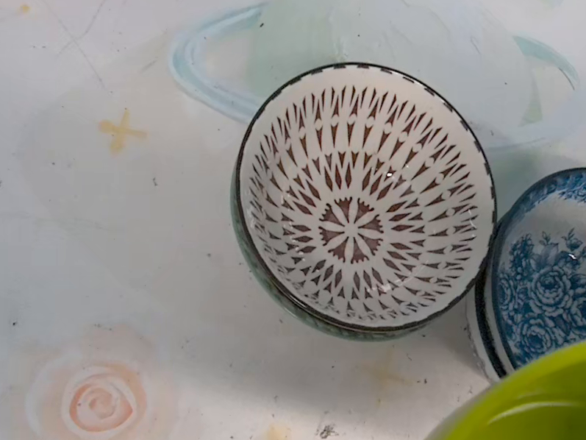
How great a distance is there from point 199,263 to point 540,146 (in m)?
0.233

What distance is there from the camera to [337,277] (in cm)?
24.5

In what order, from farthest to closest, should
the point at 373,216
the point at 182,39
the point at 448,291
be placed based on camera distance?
1. the point at 182,39
2. the point at 373,216
3. the point at 448,291

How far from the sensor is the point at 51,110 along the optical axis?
0.941 ft

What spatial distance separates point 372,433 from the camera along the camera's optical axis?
0.802ft

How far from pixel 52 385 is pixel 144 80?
15.7 centimetres

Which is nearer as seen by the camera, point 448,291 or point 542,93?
point 448,291

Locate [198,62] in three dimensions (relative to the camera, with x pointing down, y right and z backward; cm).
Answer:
(-8.1, -5.1, -30.9)

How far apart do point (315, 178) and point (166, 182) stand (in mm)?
81

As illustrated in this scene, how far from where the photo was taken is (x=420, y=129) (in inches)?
9.44

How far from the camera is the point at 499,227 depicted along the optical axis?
0.697 feet

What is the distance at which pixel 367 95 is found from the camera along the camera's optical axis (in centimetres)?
23.9

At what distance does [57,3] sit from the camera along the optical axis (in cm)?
31.0

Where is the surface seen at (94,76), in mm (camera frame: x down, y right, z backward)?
(-69, -102, -297)

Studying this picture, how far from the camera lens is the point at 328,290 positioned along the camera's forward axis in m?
0.239

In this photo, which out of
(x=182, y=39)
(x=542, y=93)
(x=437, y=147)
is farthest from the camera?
(x=542, y=93)

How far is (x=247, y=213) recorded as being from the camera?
8.49 inches

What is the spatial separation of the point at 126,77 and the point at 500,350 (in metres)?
0.238

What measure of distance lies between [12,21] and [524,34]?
319mm

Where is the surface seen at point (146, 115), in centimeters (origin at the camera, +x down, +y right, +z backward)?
(-5.0, -7.6, -29.3)

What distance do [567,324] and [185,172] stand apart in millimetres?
219

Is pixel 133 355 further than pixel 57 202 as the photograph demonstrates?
No

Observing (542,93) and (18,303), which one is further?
(542,93)
